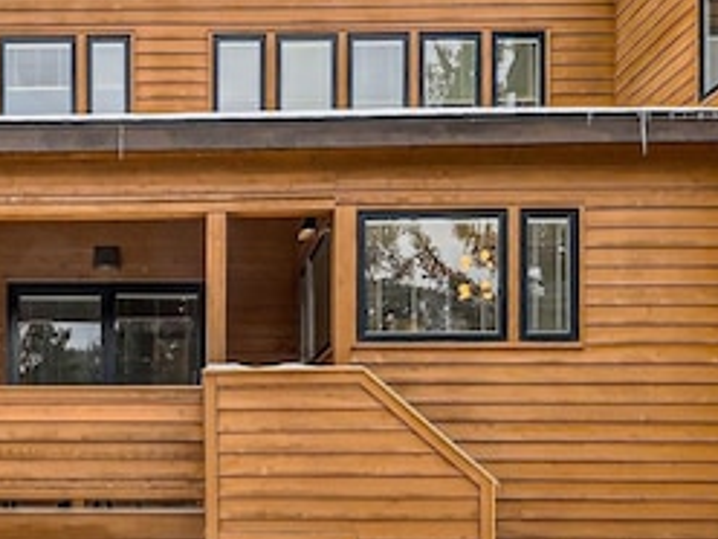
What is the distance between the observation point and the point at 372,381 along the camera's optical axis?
9.29m

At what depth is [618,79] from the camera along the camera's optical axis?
42.8 ft

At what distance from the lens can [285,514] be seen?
30.3 feet

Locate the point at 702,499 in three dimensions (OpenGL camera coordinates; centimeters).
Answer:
(244, -164, -1029)

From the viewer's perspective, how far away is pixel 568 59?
1310 cm

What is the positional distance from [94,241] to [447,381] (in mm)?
4034

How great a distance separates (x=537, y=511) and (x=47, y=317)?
16.5 feet

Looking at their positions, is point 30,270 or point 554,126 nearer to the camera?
point 554,126

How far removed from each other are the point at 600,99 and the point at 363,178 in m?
4.00

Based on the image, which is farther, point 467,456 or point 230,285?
point 230,285

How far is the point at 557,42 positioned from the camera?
13.1 m

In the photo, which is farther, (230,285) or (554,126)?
(230,285)

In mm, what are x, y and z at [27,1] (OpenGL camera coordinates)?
(-3258, 2638, -12559)

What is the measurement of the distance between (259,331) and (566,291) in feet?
11.7

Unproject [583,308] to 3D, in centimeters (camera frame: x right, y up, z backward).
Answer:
(163, -27, -1020)

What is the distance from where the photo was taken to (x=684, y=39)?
454 inches

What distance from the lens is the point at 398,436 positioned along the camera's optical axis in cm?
929

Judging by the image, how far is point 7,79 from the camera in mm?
12554

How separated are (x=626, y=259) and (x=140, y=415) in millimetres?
3771

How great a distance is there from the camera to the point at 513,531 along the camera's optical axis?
33.5 feet

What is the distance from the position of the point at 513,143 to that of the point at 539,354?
1585 millimetres
